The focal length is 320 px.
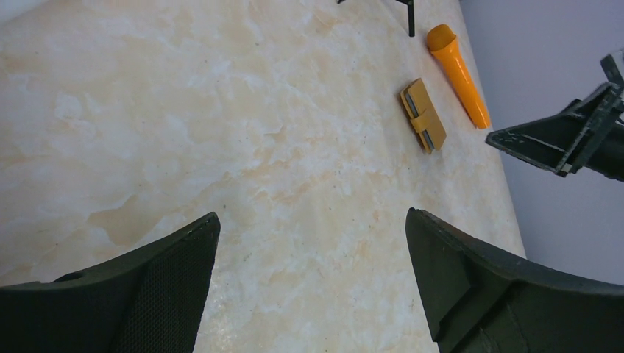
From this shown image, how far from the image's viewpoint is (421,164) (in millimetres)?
477

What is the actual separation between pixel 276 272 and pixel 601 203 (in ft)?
2.45

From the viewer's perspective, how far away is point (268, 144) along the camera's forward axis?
11.54 inches

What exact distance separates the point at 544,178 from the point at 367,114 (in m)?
0.57

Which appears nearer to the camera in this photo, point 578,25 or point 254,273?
point 254,273

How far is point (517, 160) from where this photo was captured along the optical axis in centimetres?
76.9

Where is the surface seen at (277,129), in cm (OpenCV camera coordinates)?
(-3.8, -4.4, 30.3)

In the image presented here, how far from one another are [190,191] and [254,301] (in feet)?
0.33

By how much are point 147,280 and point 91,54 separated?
0.20 m

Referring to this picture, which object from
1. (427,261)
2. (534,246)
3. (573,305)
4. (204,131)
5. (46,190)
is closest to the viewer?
(573,305)

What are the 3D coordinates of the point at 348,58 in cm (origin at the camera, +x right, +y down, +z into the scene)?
(4.0, -15.2, 40.9)

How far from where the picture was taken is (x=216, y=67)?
0.894ft

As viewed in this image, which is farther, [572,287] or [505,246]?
[505,246]

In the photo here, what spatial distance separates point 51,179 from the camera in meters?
0.18

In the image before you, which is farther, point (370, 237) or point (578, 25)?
point (578, 25)

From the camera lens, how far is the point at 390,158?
424mm

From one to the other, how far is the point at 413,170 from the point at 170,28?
34.8 centimetres

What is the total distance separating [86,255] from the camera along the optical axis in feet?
0.61

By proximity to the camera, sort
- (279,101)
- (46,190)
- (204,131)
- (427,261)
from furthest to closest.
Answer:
1. (279,101)
2. (204,131)
3. (46,190)
4. (427,261)

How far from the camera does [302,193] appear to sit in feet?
1.01

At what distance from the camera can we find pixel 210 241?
0.13m

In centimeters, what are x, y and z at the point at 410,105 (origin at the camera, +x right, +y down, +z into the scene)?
(13.5, -10.3, 46.1)

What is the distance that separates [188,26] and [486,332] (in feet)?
0.94
